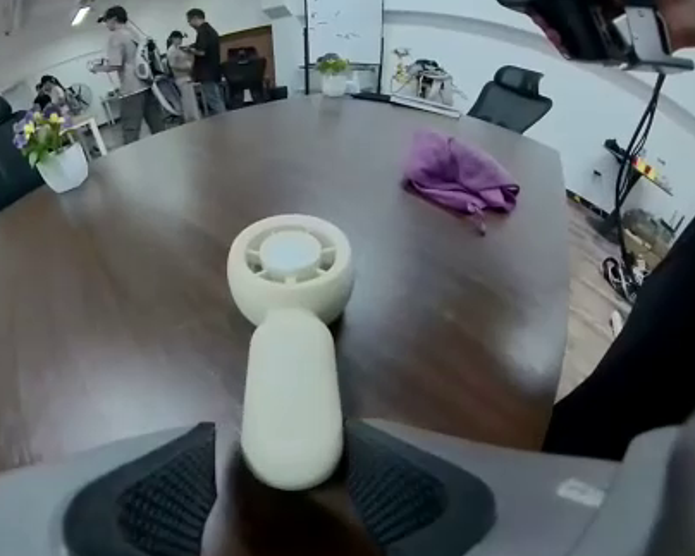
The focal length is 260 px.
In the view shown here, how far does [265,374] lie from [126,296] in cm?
14.0

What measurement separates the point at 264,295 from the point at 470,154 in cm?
29.4

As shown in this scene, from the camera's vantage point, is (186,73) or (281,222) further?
(186,73)

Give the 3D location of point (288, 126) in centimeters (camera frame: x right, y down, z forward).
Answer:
(-10.6, -30.9, 48.3)

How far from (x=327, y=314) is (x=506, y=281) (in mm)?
158

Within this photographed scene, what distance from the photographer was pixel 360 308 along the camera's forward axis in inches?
6.64

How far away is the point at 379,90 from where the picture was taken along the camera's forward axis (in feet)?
9.458

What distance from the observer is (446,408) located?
0.129 m

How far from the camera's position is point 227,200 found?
0.829ft

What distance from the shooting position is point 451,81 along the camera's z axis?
2.094 m

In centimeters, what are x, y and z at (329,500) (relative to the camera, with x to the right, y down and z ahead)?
(-0.2, 9.4, 9.0)

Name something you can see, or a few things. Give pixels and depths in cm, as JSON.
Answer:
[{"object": "crumpled purple cloth", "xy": [460, 178], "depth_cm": 30.5}]

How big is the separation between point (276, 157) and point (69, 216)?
0.305 metres

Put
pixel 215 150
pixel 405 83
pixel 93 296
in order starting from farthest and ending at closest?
pixel 405 83
pixel 215 150
pixel 93 296

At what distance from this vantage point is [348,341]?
150 millimetres

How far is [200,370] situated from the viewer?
0.397 ft

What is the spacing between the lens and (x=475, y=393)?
0.449 ft

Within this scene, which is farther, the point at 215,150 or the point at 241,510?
the point at 215,150
